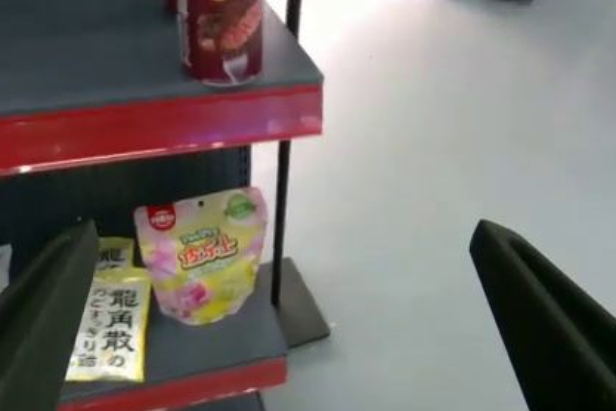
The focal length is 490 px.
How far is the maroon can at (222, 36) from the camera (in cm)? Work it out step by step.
Physical size ≈ 5.9 cm
Edge pixels: (180, 36), (262, 36)
Apparent size = 262 - 180 = 82 px
Distance = focal length · physical size / apparent size = 490 · 5.9 / 82 = 35.3 cm
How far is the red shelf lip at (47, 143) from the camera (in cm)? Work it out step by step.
Physical size ≈ 4.0 cm
Edge pixels: (44, 113), (50, 168)
Apparent size = √((50 - 44)² + (168 - 113)²) = 55 px
Distance = focal length · physical size / apparent size = 490 · 4.0 / 55 = 35.6 cm
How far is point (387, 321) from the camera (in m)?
1.354
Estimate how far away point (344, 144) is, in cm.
189.1
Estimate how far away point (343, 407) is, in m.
1.175
